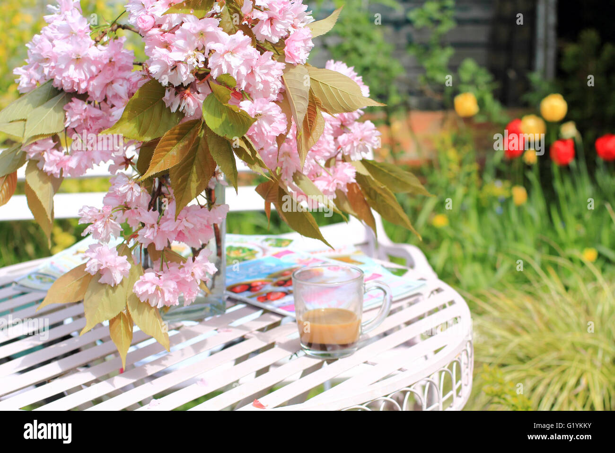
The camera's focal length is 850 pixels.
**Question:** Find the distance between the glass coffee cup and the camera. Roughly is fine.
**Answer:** 910 millimetres

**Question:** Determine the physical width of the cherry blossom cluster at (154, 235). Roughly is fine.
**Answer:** 102 millimetres

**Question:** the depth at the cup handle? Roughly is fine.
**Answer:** 951 millimetres

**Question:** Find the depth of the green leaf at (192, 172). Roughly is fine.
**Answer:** 770 millimetres

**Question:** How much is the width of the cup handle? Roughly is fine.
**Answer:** 33 millimetres

